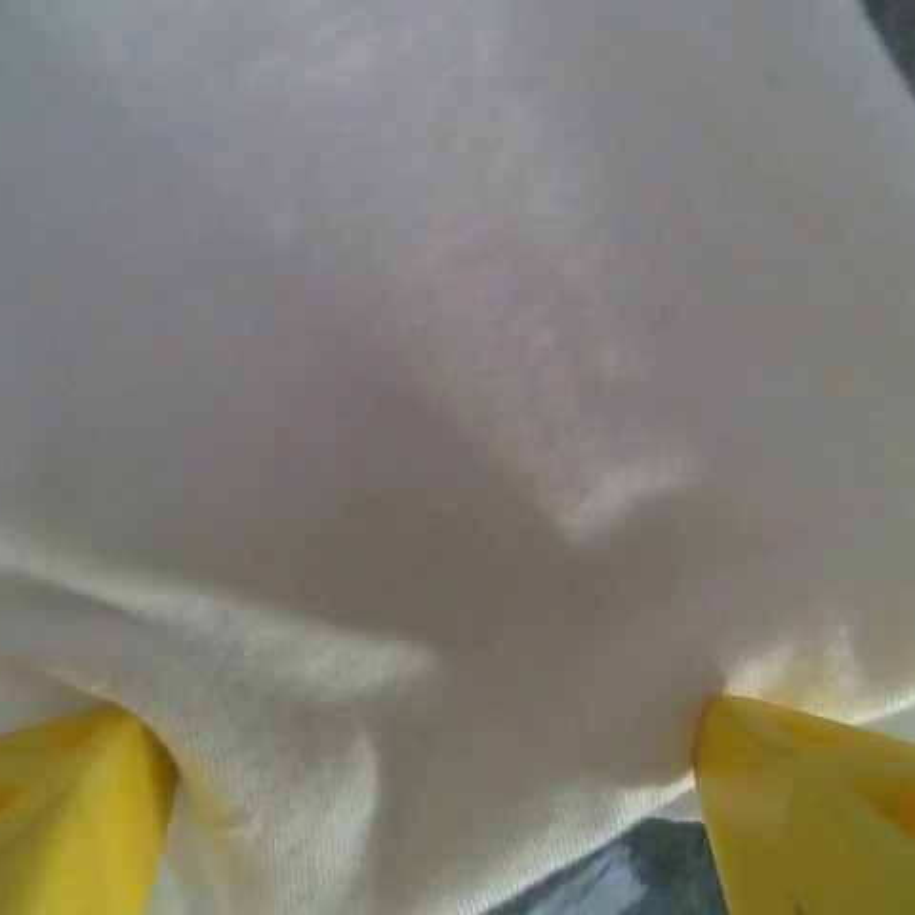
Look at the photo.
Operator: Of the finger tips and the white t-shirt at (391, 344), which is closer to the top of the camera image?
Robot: the white t-shirt at (391, 344)
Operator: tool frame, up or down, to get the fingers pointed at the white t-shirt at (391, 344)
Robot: up
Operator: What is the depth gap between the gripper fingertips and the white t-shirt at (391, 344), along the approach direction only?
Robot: 22 millimetres
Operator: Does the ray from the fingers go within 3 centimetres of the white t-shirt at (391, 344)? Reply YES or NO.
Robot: NO
